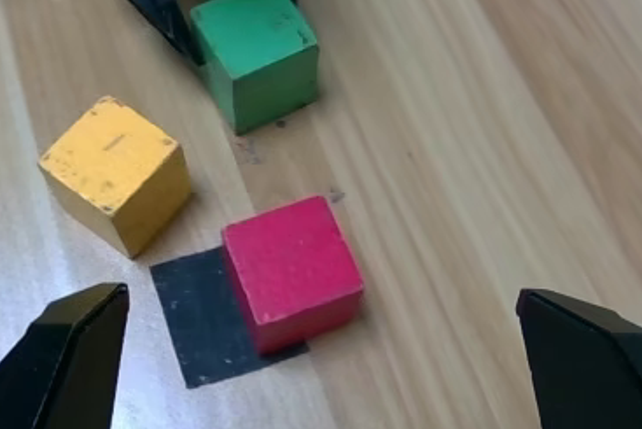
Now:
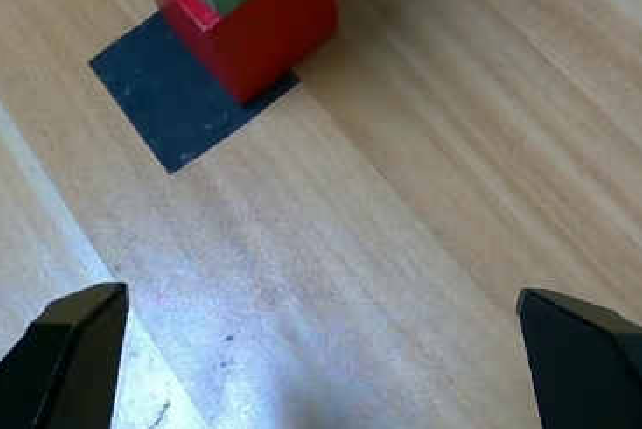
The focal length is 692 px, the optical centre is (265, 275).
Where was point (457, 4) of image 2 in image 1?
[438, 334]
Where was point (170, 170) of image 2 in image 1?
[189, 386]
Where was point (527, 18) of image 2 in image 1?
[483, 366]
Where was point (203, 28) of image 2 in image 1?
[258, 320]
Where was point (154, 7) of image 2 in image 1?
[214, 243]
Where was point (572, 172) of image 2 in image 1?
out of view
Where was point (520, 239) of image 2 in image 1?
out of view
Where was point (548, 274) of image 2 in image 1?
out of view
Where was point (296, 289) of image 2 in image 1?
out of view
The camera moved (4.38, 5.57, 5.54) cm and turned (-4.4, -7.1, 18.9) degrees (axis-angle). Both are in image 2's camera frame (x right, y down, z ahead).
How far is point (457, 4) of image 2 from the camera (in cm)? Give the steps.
Same point in image 1: (438, 334)
Lens distortion: small
Without the rotation = (438, 334) rotated by (4.4, 7.1, -18.9) degrees = (532, 207)
Disparity in y = 207 − 4 = 203 px
Pixels from centre = 207 − 275 = -68 px
Depth = (focal length × move down − pixels from centre × move ahead) ÷ disparity = (692 × 5.57 − (-68) × 5.54) ÷ 203 = (3854.44 − (-376.72)) ÷ 203 = 4231.16 ÷ 203 = 20.8 cm
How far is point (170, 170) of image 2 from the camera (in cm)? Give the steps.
Same point in image 1: (189, 386)
Lens distortion: small
Without the rotation = (189, 386) rotated by (4.4, 7.1, -18.9) degrees = (305, 337)
Disparity in y = 337 − 170 = 167 px
Pixels from centre = 337 − 275 = 62 px
Depth = (focal length × move down − pixels from centre × move ahead) ÷ disparity = (692 × 5.57 − 62 × 5.54) ÷ 167 = (3854.44 − 343.48) ÷ 167 = 3510.96 ÷ 167 = 21.0 cm
